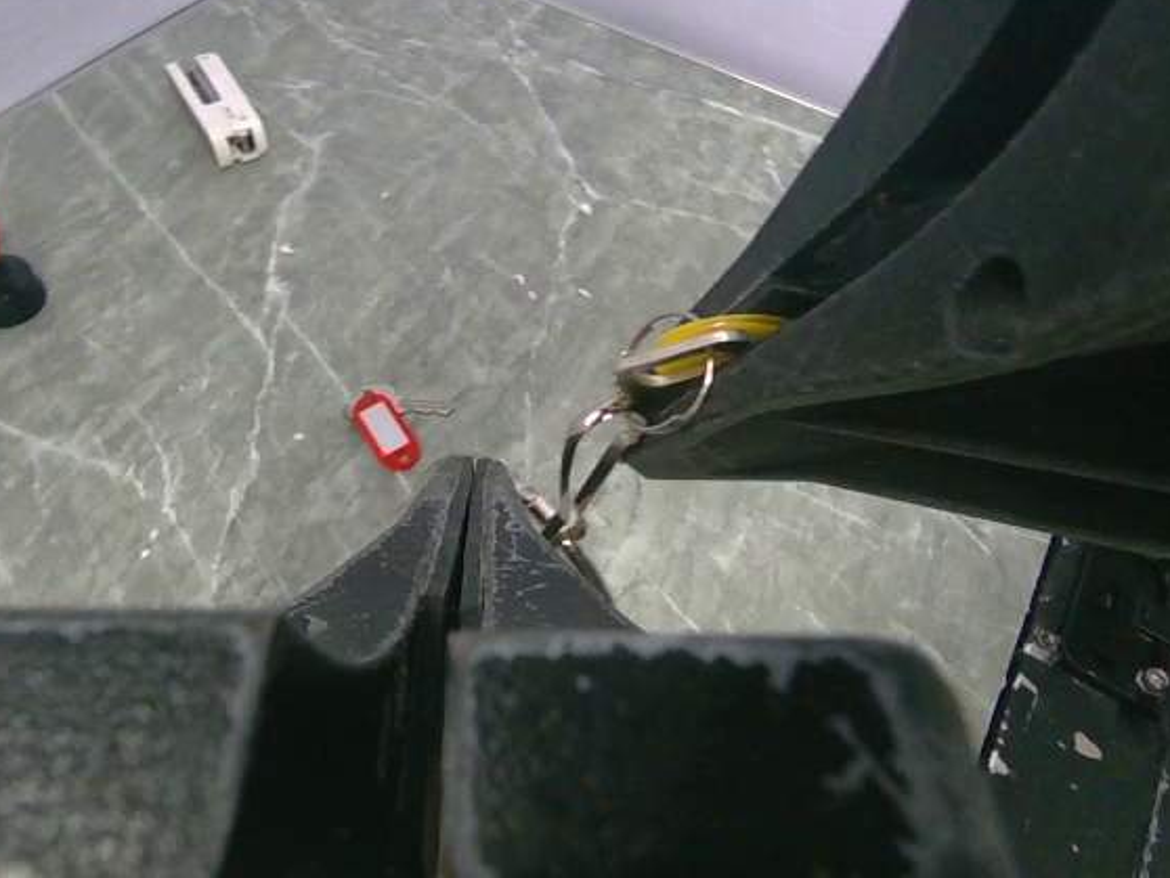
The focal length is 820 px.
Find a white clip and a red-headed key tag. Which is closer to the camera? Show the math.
White clip: pixel (214, 101), depth ≈ 56.0 cm
Red-headed key tag: pixel (378, 418), depth ≈ 43.6 cm
Depths: 43.6 < 56.0
Answer: red-headed key tag
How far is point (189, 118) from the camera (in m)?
0.589
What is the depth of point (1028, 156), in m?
0.063
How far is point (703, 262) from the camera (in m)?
0.517
